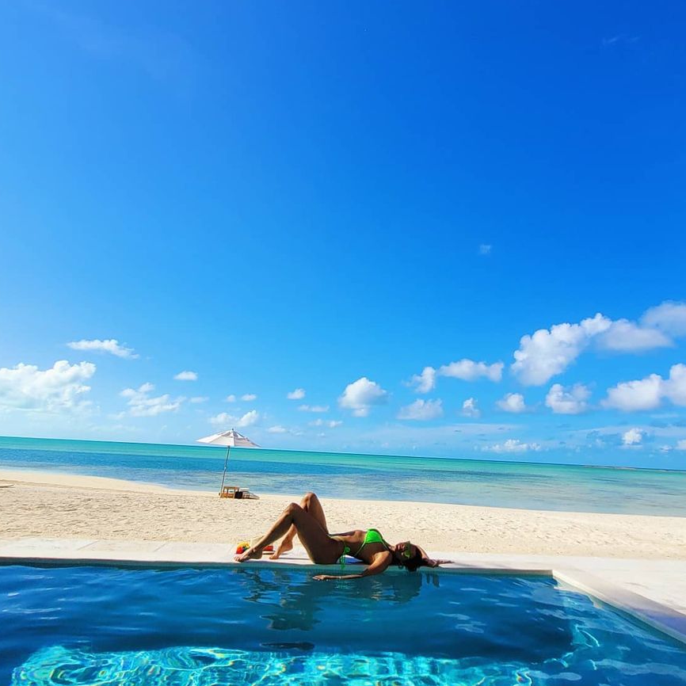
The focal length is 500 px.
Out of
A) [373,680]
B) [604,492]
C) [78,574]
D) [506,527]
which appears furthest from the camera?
[604,492]

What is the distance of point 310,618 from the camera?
567 cm

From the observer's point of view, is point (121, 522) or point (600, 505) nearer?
point (121, 522)

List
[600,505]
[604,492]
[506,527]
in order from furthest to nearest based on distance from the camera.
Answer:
[604,492]
[600,505]
[506,527]

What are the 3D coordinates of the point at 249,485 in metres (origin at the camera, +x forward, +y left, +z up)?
(29.71, 5.33, -8.24)

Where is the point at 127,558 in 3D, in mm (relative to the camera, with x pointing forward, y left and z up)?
(6878, 2816, -2842)

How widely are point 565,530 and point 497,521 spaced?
2390 millimetres

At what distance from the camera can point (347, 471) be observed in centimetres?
5737

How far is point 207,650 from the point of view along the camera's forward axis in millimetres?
4794

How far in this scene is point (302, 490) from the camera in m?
27.8

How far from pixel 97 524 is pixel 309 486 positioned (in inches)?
831

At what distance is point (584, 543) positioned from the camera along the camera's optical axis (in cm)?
1163

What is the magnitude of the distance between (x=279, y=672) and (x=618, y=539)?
11.0 meters

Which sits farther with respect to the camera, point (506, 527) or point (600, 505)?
point (600, 505)

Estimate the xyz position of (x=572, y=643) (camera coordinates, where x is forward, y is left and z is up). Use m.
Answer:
(5.23, -2.35, -3.08)

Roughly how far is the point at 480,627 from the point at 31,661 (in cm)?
429

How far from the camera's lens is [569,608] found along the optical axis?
20.2ft

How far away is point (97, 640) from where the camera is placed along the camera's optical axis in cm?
488

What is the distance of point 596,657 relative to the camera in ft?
16.1

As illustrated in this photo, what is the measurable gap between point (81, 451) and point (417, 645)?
83.9 metres

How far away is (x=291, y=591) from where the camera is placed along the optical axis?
644 cm

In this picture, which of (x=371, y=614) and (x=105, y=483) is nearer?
(x=371, y=614)

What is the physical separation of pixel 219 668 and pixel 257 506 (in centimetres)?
1318
